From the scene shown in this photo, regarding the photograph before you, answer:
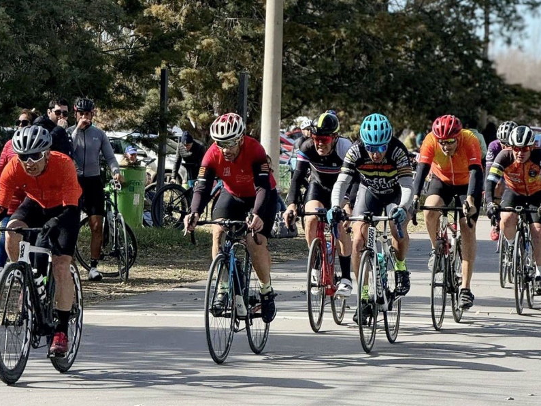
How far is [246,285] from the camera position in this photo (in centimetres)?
929

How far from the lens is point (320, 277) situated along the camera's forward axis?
1053 centimetres

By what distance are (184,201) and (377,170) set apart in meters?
8.56

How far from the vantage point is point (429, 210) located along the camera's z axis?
1123 centimetres

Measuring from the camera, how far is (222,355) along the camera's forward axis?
9022 millimetres

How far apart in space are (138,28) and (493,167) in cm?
773

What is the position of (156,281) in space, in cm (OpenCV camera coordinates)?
(-136, 94, 1412)

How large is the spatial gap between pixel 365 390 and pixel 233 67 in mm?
19138

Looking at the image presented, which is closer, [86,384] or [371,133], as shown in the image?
[86,384]

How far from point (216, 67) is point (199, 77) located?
2.20ft

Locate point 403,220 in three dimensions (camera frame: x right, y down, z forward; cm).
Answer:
(112, 15, 987)

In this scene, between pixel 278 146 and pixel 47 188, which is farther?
pixel 278 146

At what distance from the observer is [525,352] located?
9.83 metres

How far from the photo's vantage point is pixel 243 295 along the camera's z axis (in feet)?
30.3

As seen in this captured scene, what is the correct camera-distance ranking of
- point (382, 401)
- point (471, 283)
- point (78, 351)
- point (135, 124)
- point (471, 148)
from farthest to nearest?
point (135, 124), point (471, 283), point (471, 148), point (78, 351), point (382, 401)

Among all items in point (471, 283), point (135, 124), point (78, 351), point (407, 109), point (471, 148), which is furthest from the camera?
point (407, 109)

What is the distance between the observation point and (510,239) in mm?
12582

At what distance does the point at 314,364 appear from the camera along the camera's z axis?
902cm

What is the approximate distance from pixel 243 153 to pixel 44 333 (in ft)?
7.47

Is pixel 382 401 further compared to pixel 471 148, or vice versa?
pixel 471 148

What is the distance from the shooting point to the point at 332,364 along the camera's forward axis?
29.8 feet

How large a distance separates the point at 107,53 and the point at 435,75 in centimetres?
1685

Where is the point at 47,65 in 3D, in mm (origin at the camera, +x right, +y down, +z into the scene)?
(-2875, -1772, 15218)
